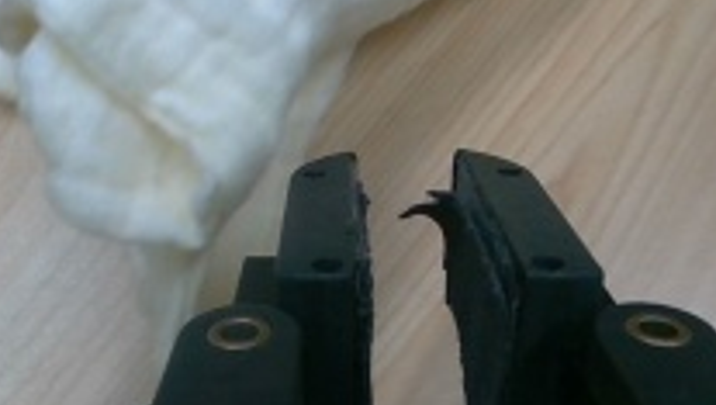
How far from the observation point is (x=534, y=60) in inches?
6.65

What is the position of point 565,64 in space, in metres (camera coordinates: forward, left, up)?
(0.169, -0.046, 0.031)

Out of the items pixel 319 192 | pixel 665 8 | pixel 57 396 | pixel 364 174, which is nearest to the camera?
pixel 319 192

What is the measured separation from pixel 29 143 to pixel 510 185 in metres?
0.105

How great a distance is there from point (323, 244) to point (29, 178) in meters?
0.090

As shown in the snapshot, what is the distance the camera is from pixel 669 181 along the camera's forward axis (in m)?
0.159

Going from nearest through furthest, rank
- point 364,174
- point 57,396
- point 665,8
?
point 57,396 → point 364,174 → point 665,8

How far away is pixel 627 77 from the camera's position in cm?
16.9

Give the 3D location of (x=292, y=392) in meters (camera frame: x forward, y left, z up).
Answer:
(0.066, 0.006, -0.017)

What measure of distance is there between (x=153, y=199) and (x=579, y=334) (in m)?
0.056

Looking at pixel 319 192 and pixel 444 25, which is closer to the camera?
pixel 319 192

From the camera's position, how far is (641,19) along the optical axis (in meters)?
0.176

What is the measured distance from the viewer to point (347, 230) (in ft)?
0.292

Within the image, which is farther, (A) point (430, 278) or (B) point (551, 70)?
(B) point (551, 70)

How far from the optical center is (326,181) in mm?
103

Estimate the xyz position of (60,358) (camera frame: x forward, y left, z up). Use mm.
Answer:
(136, 55, -29)

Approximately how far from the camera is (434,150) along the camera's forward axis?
158 millimetres

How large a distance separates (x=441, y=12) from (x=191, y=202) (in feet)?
0.313

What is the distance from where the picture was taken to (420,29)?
0.171 metres

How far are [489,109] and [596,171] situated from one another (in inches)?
1.03

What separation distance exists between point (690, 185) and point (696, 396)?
107 mm

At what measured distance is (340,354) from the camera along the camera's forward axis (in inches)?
3.20

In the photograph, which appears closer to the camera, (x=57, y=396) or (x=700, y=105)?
(x=57, y=396)
